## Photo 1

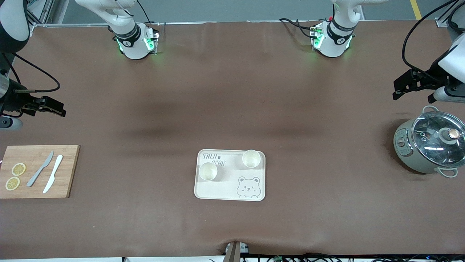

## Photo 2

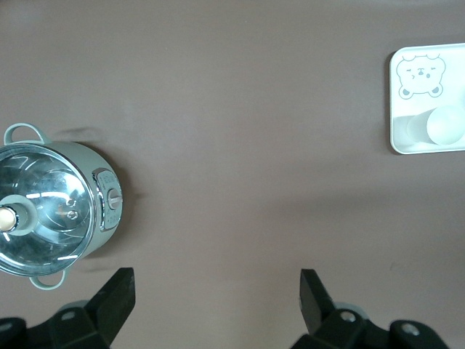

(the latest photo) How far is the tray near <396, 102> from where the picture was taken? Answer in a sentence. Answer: It's about 599 mm away.
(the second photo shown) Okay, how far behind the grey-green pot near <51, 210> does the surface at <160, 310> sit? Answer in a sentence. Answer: The surface at <160, 310> is 113 mm farther back.
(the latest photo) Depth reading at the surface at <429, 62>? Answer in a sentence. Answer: It's 590 mm away.
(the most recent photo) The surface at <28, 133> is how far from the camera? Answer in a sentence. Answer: Its depth is about 615 mm.
